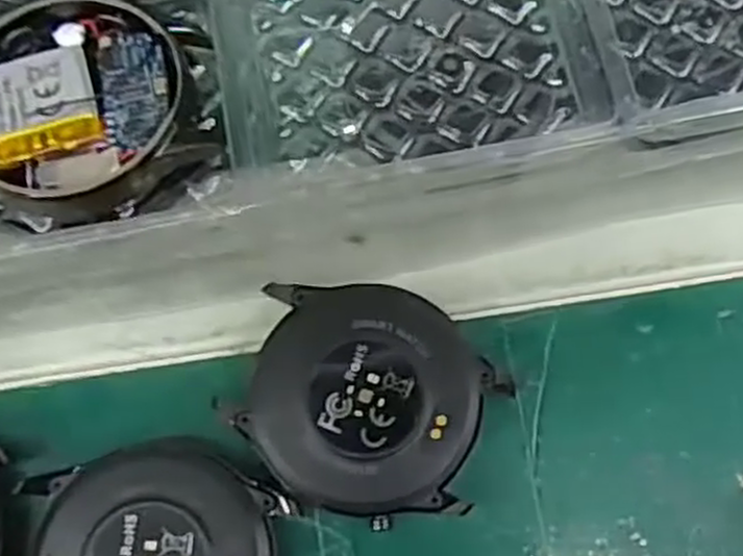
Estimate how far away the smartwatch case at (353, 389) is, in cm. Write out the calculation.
Edges: (243, 395), (514, 395)
True span ≈ 5.4 cm
Span in pixels = 514 - 243 = 271 px
Focal length ≈ 810 px
Distance = focal length · true span / span in pixels = 810 · 5.4 / 271 = 16.1 cm
